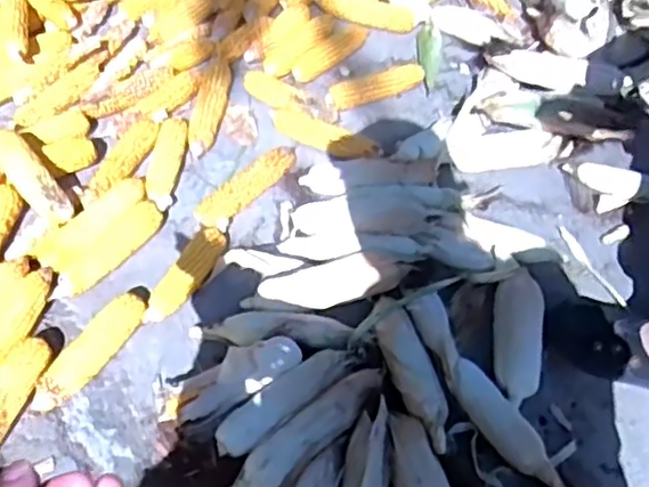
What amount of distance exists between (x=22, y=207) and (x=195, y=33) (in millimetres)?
521

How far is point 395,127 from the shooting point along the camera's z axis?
127.4 cm

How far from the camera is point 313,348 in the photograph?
979 mm

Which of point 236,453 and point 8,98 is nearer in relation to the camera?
point 236,453

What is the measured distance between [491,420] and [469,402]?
0.115ft

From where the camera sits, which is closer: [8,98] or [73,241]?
[73,241]

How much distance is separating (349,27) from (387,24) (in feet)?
0.260

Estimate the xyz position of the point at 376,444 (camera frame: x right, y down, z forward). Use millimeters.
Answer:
(64, 244, 864)

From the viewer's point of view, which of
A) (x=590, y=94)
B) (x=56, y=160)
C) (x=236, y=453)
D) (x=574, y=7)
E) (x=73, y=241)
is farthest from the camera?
(x=574, y=7)

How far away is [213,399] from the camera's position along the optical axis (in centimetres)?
90.2

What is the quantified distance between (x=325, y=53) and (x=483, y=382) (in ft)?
2.384

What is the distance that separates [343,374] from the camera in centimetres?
94.5

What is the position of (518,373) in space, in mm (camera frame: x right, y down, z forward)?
(261, 175, 962)

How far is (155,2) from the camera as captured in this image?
147.4cm

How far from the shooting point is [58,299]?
1.031 m

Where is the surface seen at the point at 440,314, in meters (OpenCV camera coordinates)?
(0.162, 0.099, 0.995)

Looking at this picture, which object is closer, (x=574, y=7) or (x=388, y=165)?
(x=388, y=165)

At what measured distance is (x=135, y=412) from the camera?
945 millimetres

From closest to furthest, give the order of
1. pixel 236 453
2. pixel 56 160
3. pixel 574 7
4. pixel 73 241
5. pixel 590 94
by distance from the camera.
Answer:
pixel 236 453
pixel 73 241
pixel 56 160
pixel 590 94
pixel 574 7

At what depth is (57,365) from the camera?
0.932 m

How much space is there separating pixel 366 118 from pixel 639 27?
57.0 cm

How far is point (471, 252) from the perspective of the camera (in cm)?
108.2

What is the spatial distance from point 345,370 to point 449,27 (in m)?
0.806
